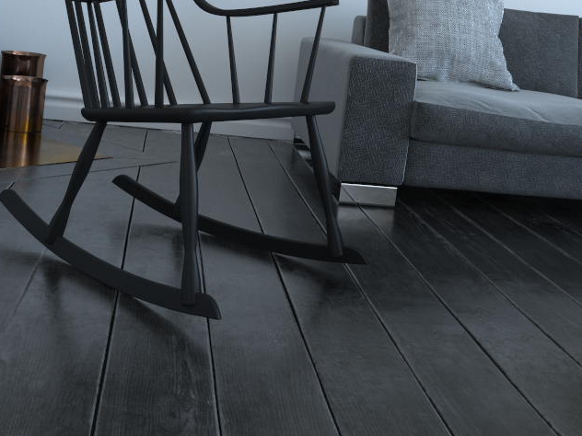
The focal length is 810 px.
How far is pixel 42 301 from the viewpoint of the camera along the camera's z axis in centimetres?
160

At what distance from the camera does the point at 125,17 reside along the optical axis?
1.58 metres

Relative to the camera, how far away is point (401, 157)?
8.47 ft

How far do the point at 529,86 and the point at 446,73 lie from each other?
0.54m

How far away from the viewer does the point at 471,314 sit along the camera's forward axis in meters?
1.78

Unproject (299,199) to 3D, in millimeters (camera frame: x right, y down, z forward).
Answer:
(28, -61, 2626)

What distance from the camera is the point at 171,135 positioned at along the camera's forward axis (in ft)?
11.4

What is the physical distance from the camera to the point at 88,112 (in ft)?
5.64

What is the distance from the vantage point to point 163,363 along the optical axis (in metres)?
1.41

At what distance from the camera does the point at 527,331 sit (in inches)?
67.7

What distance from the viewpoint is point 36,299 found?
1.61m

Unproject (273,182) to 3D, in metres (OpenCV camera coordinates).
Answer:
(-0.06, -0.12, 2.81)

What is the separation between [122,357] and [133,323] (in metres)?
0.14

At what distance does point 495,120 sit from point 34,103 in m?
1.74

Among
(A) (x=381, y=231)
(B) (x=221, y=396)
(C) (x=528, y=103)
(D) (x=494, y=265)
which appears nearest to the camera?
(B) (x=221, y=396)

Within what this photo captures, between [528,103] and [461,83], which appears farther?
[461,83]

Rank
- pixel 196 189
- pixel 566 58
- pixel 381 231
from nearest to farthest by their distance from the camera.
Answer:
pixel 196 189, pixel 381 231, pixel 566 58

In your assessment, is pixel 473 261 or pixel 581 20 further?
pixel 581 20

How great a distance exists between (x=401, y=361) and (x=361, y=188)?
1.15 m

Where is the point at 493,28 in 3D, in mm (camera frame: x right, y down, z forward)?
(786, -726, 3048)

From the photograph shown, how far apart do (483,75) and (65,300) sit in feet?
6.32

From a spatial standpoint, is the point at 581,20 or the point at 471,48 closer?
the point at 471,48

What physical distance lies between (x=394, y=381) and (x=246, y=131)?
2.33 metres
